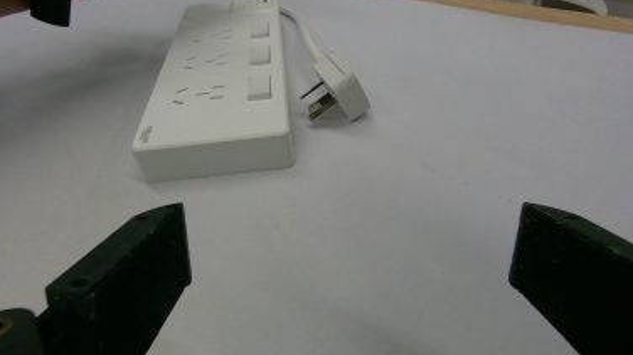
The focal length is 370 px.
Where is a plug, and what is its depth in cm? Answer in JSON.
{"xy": [344, 95], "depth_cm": 21.6}
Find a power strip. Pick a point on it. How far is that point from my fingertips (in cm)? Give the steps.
Where the fingertips would meet: pixel (344, 221), depth ≈ 11.2 cm
Power strip: pixel (212, 130), depth ≈ 19.8 cm
Forward = object depth − fingertip depth = 19.8 − 11.2 = 8.6 cm
Right of the fingertips ≈ -6.4 cm
Down from the fingertips ≈ -4.3 cm
Total distance = √(forward² + right² + down²) = √(8.6² + (-6.4)² + (-4.3)²) = 11.6 cm
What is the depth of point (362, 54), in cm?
29.9
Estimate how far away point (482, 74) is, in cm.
26.5
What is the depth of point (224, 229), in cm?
18.0
